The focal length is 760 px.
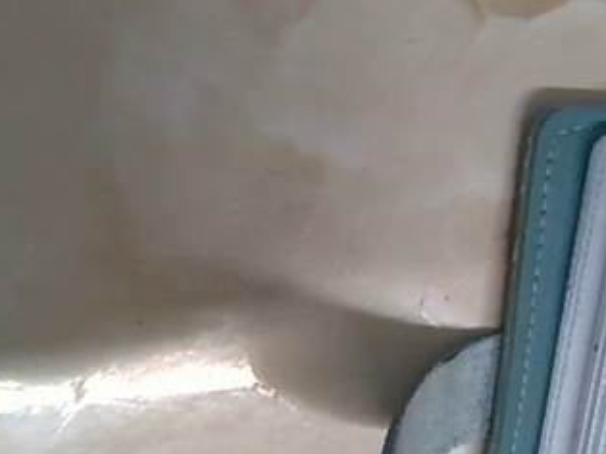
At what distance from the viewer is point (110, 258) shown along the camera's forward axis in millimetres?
113

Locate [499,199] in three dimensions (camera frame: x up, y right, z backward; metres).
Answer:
(0.005, 0.034, -0.129)

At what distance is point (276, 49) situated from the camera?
0.111 metres

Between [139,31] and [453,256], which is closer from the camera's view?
[139,31]

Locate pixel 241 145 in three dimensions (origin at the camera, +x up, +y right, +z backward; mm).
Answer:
(12, -9, -113)

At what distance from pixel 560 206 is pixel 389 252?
0.100ft

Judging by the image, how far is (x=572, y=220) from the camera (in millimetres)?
128

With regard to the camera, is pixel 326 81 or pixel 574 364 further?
pixel 574 364

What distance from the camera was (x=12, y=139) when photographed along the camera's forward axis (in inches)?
4.11

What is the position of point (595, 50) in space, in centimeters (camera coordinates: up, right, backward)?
(2.9, 4.9, -12.5)

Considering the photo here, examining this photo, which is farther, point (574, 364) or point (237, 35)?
point (574, 364)

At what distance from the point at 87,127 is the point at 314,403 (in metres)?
0.059

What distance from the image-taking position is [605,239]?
0.127 metres

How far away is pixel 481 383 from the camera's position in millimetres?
136

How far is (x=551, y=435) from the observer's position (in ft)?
0.453

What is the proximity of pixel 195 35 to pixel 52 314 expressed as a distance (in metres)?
0.045

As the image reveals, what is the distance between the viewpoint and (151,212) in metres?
0.113

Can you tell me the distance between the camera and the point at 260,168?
0.379 feet

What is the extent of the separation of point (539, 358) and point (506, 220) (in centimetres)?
2.7

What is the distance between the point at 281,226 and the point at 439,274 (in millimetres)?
30

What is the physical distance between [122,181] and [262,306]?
3.0cm
